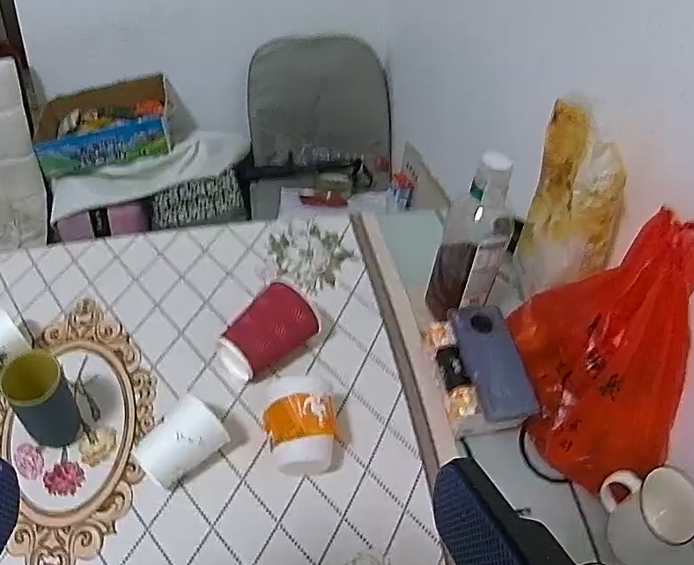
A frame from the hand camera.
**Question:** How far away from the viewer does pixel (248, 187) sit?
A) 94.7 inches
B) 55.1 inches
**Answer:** B

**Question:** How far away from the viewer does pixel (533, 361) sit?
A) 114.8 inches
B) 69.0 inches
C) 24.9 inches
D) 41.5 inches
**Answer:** C

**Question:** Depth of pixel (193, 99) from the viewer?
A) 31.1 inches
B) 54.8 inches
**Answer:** B

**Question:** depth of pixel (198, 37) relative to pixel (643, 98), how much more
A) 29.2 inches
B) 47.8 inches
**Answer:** A

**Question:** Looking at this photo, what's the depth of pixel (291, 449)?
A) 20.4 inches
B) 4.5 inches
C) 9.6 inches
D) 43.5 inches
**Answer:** A

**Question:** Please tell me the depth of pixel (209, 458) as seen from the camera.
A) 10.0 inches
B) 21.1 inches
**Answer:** B

